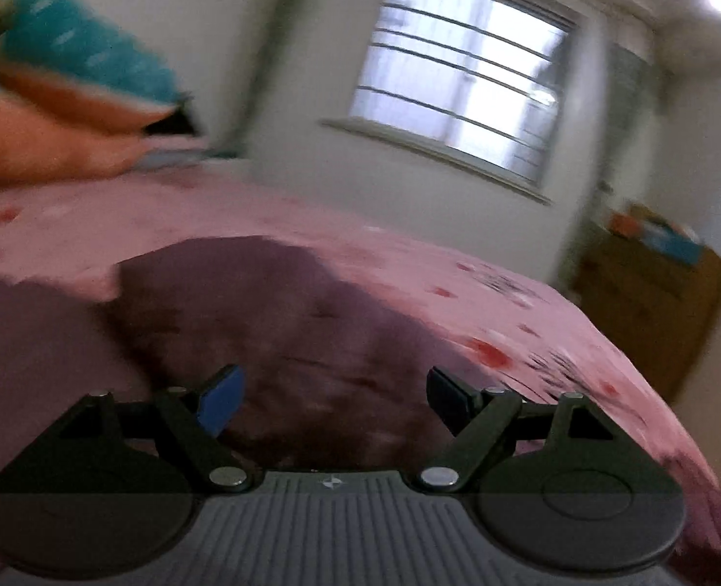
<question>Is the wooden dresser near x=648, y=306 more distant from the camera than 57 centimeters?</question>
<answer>Yes</answer>
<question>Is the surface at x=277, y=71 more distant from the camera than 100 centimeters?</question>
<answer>Yes</answer>
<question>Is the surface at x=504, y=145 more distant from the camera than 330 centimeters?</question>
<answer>No</answer>
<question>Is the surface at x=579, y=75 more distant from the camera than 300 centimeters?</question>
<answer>No</answer>
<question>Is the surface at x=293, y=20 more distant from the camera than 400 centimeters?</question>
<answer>No</answer>
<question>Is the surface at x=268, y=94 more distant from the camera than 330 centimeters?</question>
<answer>No</answer>
